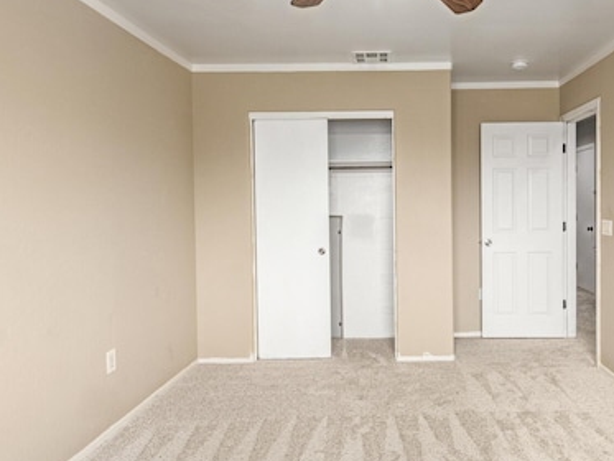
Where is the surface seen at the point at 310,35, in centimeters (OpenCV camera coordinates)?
(4, -126, 267)

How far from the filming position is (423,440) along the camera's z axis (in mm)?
2178

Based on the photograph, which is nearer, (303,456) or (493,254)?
(303,456)

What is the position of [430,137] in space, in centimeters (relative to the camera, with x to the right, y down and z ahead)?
(97, -72, 307)

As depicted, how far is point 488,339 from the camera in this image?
11.6ft

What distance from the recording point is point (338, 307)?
12.7 ft

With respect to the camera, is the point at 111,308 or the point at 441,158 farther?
the point at 441,158

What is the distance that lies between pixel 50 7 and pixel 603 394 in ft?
12.1

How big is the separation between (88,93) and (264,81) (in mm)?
1310

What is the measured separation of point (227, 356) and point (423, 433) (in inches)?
69.9

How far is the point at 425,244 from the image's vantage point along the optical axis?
3.15m

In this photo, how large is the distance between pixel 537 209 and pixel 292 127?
7.38ft

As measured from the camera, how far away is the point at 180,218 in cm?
330

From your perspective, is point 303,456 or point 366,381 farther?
point 366,381

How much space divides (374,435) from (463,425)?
0.50 metres

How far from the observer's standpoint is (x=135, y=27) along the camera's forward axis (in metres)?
2.72

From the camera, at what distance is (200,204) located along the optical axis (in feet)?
11.5

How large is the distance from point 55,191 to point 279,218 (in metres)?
1.57

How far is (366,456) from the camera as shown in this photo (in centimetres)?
210

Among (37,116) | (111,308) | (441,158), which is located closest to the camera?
(37,116)

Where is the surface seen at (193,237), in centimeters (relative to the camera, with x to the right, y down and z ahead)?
(-83, 4, 350)

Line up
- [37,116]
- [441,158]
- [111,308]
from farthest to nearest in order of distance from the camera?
[441,158], [111,308], [37,116]

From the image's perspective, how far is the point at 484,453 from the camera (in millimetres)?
1997
